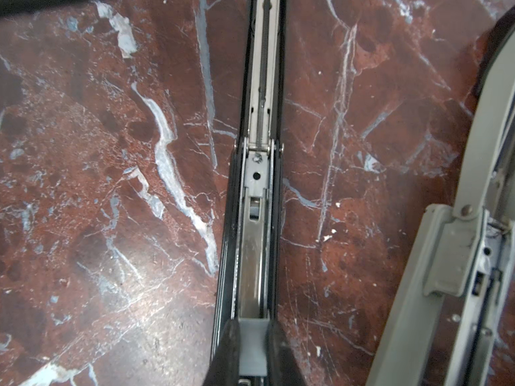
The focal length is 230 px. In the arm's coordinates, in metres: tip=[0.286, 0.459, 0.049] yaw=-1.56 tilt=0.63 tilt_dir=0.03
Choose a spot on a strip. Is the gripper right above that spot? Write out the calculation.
Strip: at (252, 352)
Spot straight below the gripper: (247, 329)
Error right in the image ≈ 0.002 m
Error up in the image ≈ -0.007 m
Image right, in the arm's axes = (cos(yaw), sin(yaw)) = (cos(-1.56), sin(-1.56)) = (0.011, -1.000)
Image up, in the arm's axes = (-sin(yaw), cos(yaw)) = (1.000, 0.011)
Move = error right × image right + error up × image up = 0.002 × (0.011, -1.000) + (-0.007) × (1.000, 0.011) = (-0.007, -0.002) m
New position = tip + move = (0.286, 0.459) + (-0.007, -0.002) = (0.279, 0.457) m
Length of the move = √((-0.007)² + (-0.002)²) = 0.007 m
Lined up (within 0.02 m)? 0.007 < 0.02, so yes
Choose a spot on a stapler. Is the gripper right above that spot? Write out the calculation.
Stapler: at (254, 249)
Spot straight below the gripper: (247, 329)
Error right in the image ≈ 0.002 m
Error up in the image ≈ 0.031 m
Image right, in the arm's axes = (cos(yaw), sin(yaw)) = (cos(-1.56), sin(-1.56)) = (0.011, -1.000)
Image up, in the arm's axes = (-sin(yaw), cos(yaw)) = (1.000, 0.011)
Move = error right × image right + error up × image up = 0.002 × (0.011, -1.000) + 0.031 × (1.000, 0.011) = (0.031, -0.002) m
New position = tip + move = (0.286, 0.459) + (0.031, -0.002) = (0.317, 0.457) m
Length of the move = √(0.031² + (-0.002)²) = 0.031 m
Lined up (within 0.02 m)? 0.031 ≥ 0.02, so no
